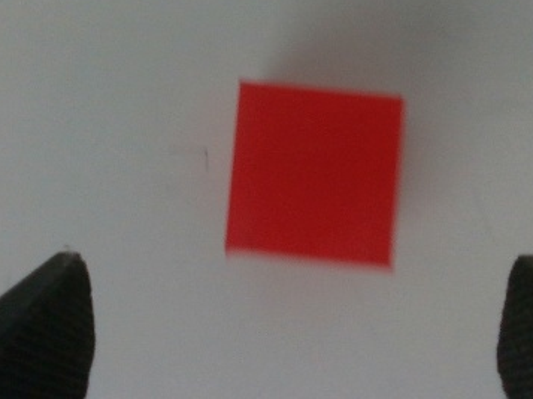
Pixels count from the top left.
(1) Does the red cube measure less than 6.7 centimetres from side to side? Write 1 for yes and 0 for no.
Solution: 1
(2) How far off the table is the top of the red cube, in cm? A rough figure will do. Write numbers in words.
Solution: five centimetres
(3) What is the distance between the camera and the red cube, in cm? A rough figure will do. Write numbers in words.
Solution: twenty centimetres
